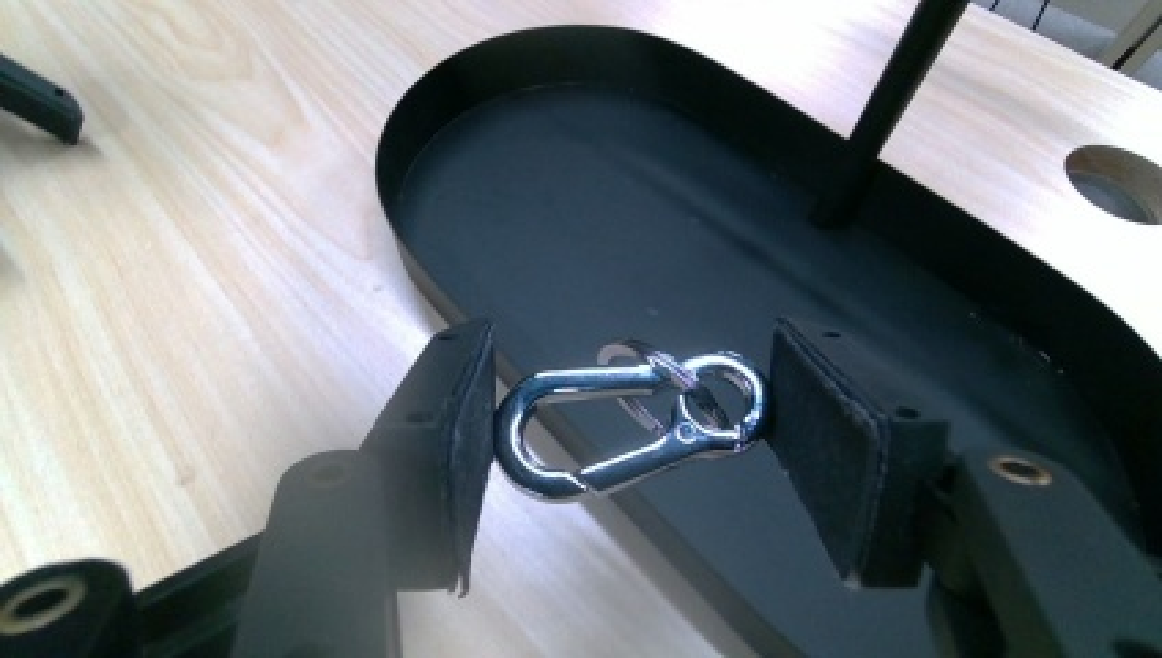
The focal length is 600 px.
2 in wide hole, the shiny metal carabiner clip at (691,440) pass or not yes
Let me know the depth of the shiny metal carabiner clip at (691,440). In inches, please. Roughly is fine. I'd estimate 4 in.
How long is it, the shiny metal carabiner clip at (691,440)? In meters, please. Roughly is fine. I make the shiny metal carabiner clip at (691,440) about 0.04 m.
